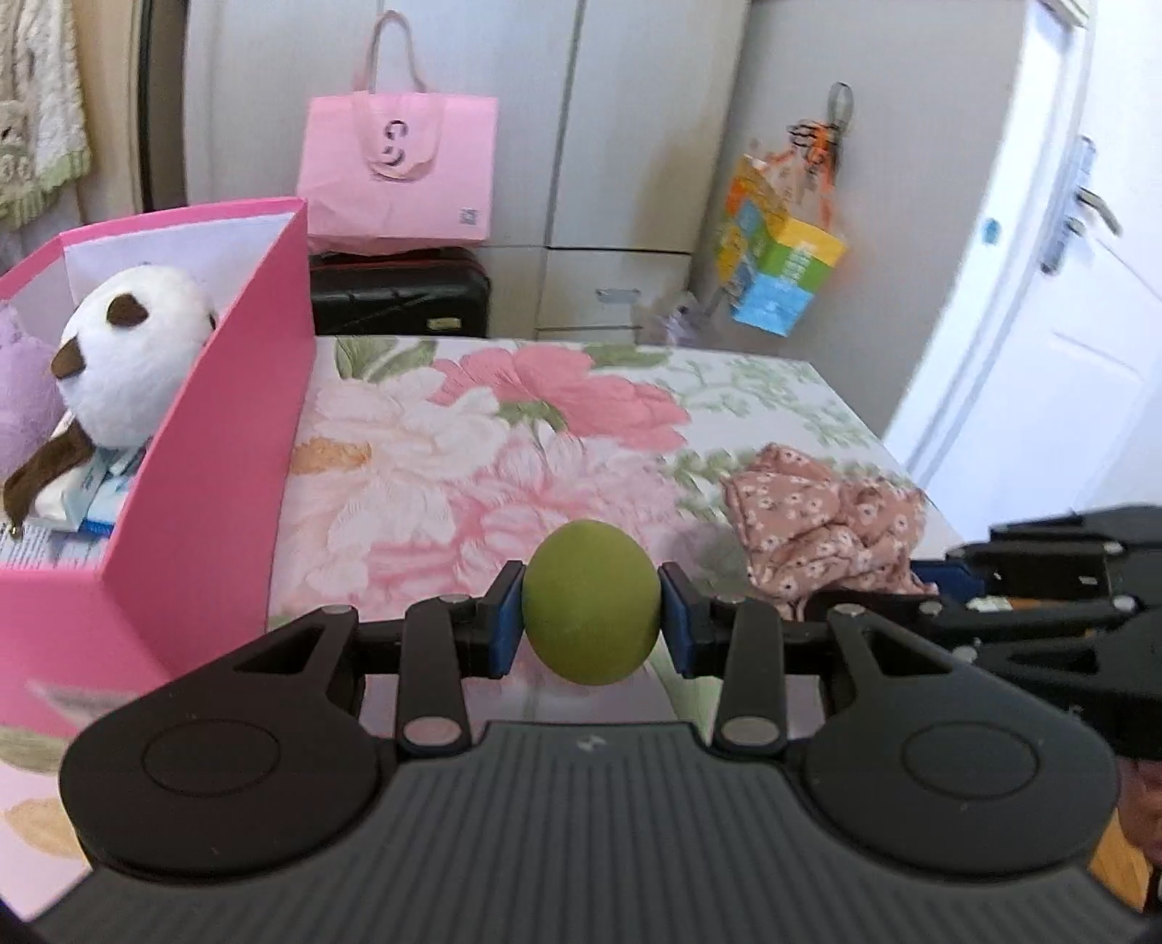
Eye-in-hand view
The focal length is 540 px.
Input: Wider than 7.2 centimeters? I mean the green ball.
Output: no
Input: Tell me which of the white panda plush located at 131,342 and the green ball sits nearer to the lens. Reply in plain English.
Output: The closer one is the green ball.
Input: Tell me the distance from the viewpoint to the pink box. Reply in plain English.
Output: The depth is 10.9 centimeters.
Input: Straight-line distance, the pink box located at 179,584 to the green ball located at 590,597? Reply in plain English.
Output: roughly 10.9 centimeters
